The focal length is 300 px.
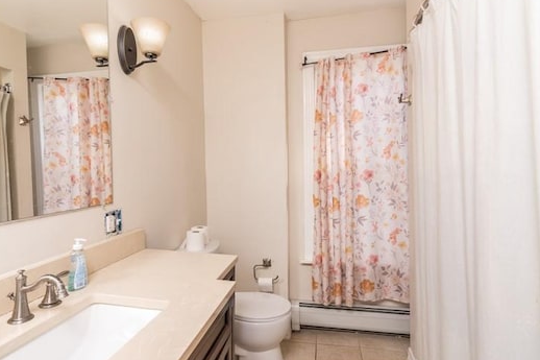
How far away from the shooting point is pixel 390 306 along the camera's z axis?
2.43 metres

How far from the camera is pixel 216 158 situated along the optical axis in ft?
8.21

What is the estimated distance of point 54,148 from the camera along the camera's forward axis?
1096mm

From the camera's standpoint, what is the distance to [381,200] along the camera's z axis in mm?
2342

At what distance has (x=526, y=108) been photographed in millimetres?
789

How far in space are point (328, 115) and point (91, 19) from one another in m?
1.66

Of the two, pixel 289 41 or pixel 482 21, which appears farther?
pixel 289 41

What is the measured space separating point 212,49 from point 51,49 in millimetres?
1520

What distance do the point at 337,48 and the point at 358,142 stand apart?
79cm

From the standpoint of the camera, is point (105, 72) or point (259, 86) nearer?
point (105, 72)

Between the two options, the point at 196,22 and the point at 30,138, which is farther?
the point at 196,22

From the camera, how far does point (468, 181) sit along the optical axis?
1.04m

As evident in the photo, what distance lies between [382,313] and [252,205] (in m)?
1.32

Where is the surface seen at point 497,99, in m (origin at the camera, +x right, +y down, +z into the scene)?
(0.63, -0.22, 0.86)

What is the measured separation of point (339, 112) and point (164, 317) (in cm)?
195

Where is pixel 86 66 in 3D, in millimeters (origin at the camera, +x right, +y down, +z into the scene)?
(-778, -481, 1235)

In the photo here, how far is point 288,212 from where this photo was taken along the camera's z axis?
8.22 ft

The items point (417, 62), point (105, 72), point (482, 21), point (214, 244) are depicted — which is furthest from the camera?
point (214, 244)

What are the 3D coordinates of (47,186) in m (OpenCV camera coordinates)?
(-0.81, 0.02, 1.07)

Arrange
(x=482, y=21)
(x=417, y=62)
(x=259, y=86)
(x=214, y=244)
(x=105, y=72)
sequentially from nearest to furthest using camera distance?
(x=482, y=21) → (x=105, y=72) → (x=417, y=62) → (x=214, y=244) → (x=259, y=86)

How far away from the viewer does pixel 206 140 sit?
2.50 meters

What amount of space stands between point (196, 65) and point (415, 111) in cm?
161

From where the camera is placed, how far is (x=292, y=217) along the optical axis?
2.56 metres
